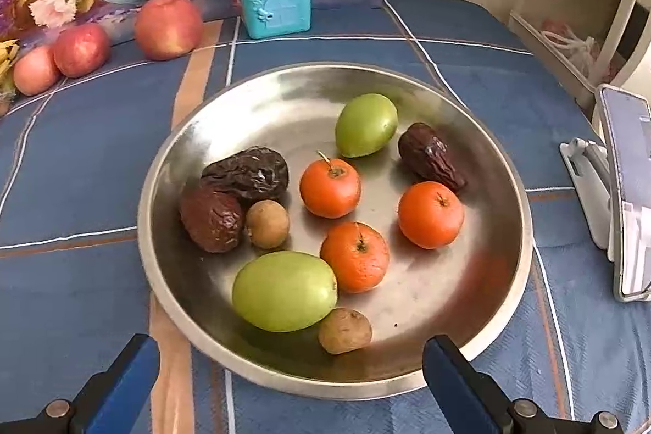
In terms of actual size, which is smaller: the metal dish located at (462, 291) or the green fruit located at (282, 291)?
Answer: the green fruit
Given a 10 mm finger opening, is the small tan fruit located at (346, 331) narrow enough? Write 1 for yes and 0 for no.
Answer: 0
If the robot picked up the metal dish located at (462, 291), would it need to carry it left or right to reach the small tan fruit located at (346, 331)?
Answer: left
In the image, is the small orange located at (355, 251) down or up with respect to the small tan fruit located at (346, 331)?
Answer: up
